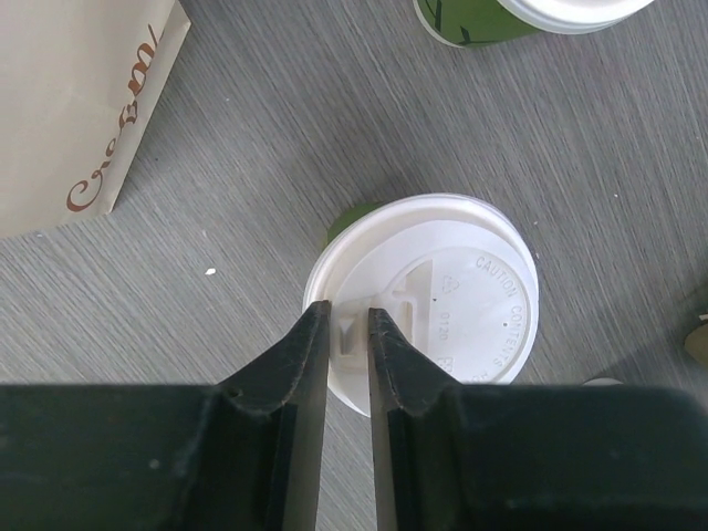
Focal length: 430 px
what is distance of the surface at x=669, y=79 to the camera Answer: Approximately 266 mm
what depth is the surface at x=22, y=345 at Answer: Approximately 247 mm
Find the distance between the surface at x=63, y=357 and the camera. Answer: Approximately 252 mm
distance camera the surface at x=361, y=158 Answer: Approximately 250 mm
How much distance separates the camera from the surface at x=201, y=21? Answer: Approximately 220 mm
